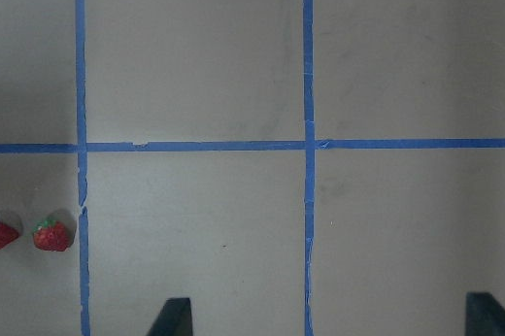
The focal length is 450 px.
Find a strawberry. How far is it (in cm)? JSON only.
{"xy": [51, 237], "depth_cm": 46.4}
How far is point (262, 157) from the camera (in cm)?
48.9
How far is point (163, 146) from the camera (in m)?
0.486
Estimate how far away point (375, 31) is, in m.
0.486
